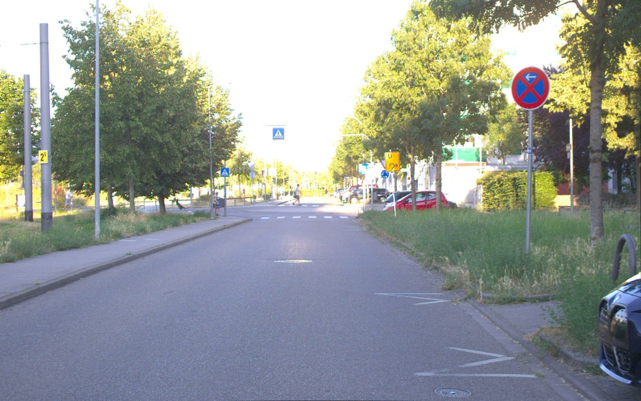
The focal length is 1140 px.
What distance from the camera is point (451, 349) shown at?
10750 millimetres

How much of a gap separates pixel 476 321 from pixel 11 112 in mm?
54022

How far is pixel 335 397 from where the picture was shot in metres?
8.31

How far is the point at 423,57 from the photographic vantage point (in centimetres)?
4149

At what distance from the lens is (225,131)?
63.3 m

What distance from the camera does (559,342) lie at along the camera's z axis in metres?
10.1

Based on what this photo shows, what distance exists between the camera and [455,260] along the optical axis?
61.7 feet

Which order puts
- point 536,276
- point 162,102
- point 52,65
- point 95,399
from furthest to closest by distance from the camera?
1. point 162,102
2. point 52,65
3. point 536,276
4. point 95,399

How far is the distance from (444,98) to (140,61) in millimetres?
11467

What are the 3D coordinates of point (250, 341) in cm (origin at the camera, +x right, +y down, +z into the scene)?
(-66, 139, 1112)

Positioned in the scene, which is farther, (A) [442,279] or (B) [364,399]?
(A) [442,279]

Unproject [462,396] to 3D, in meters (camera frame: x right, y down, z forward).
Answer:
(1.05, 1.45, 8.33)

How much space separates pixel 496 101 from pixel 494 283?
27.9m

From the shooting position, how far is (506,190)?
61020 millimetres

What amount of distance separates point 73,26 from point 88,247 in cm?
1876

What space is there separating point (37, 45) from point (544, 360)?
28.6m

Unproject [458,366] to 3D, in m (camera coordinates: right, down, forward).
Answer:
(1.20, 1.44, 9.75)

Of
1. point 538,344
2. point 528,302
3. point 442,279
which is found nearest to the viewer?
point 538,344

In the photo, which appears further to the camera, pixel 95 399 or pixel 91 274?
pixel 91 274

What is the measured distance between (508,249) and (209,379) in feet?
32.1

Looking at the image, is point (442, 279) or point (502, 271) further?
point (442, 279)

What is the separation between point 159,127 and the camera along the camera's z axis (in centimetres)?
4244

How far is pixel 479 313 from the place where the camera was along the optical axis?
13831 mm
